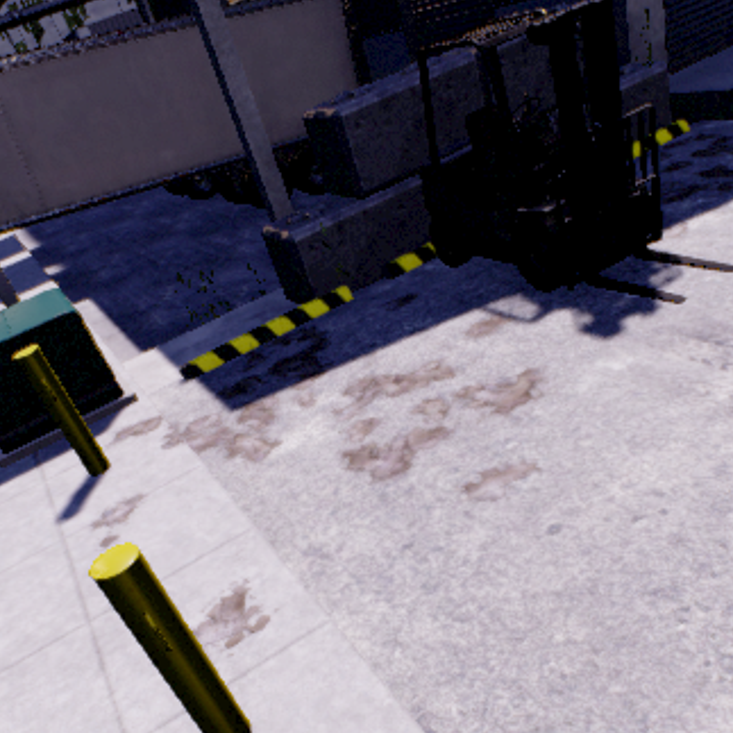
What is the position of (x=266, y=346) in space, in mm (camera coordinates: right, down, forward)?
(-1123, -162, 8449)

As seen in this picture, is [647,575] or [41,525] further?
[41,525]

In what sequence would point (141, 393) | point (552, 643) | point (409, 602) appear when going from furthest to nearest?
point (141, 393) → point (409, 602) → point (552, 643)

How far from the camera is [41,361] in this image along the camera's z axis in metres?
6.06

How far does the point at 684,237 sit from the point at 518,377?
2790mm

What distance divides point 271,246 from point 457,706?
7.08m

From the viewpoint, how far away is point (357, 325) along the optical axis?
8.14 m

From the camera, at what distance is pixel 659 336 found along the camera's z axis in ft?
19.4

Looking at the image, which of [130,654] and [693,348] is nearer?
[130,654]

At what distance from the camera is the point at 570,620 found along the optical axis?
3553 mm

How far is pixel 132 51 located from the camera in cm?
1616

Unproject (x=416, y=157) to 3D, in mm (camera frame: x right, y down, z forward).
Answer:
(607, -2372, 9297)

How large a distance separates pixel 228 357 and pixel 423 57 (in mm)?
3617

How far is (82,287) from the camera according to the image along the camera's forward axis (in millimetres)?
16059

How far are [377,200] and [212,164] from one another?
918 centimetres

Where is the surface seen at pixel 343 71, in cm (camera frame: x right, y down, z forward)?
(-49, -649, 1829)

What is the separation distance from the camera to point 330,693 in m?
3.40

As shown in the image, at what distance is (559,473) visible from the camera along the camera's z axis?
15.4 ft

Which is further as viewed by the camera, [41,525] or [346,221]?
[346,221]

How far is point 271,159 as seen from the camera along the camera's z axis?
952 cm

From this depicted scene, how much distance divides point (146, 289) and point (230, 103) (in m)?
6.00

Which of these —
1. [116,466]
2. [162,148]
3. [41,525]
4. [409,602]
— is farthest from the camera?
[162,148]

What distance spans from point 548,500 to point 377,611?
4.28 ft
